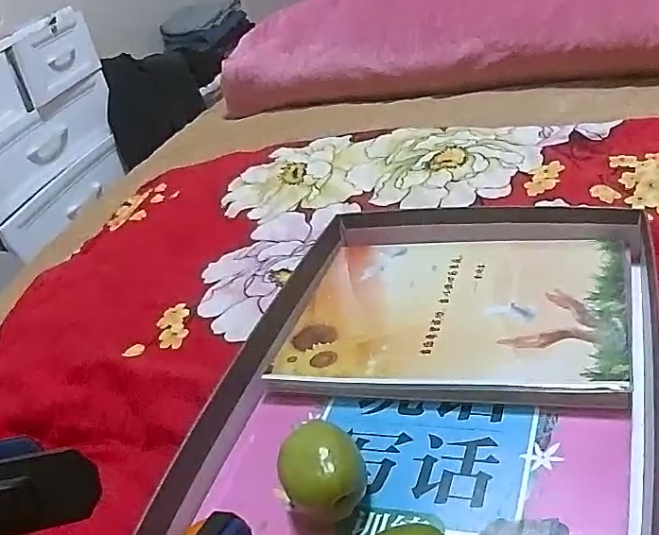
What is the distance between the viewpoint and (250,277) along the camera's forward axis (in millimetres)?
449

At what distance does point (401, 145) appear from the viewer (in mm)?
560

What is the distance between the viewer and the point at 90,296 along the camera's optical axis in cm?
51.3

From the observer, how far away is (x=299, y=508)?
245 millimetres

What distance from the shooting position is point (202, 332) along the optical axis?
40.7cm

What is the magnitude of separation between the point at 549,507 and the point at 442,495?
0.05 meters

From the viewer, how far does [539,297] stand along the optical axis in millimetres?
330

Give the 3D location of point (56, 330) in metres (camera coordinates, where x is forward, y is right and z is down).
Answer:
(0.480, -0.249, 0.046)

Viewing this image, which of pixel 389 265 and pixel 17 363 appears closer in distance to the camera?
pixel 389 265

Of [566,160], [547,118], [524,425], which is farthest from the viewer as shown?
[547,118]

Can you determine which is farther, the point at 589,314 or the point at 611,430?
the point at 589,314

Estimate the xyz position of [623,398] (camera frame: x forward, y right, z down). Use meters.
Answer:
(0.248, 0.141, 0.062)

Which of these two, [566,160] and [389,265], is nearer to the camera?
[389,265]

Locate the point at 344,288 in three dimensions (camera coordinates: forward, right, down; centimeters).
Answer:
(39.4, 1.0, 1.4)

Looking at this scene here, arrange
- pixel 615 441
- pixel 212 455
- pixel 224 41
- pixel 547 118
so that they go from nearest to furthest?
pixel 615 441 < pixel 212 455 < pixel 547 118 < pixel 224 41

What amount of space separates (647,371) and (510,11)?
0.60 m

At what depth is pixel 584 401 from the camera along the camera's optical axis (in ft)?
0.84

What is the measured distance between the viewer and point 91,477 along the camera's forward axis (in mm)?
138

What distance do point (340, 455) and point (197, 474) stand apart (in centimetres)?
9.1

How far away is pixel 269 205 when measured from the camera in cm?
53.9

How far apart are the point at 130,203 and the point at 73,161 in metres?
0.94

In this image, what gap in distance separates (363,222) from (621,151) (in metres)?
0.23
